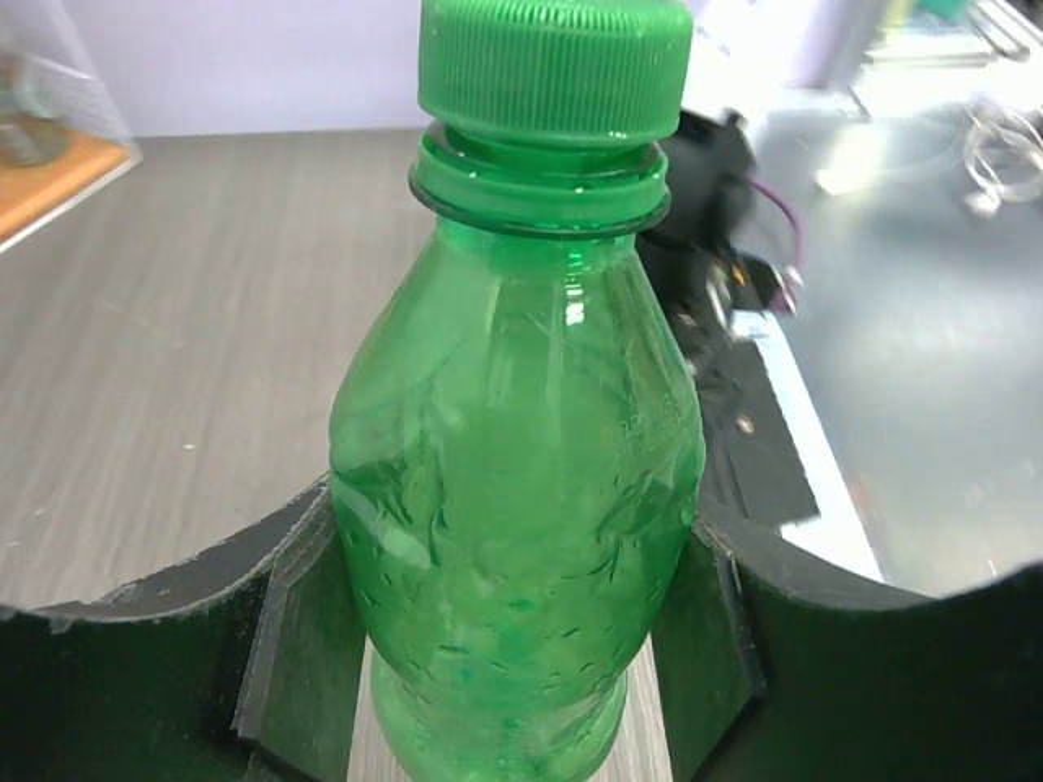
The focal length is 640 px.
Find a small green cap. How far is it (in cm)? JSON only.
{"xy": [541, 72], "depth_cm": 6.3}
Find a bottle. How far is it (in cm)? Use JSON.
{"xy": [515, 430], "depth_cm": 8.5}
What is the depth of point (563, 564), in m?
0.09
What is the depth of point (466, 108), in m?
0.07
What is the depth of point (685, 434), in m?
0.10
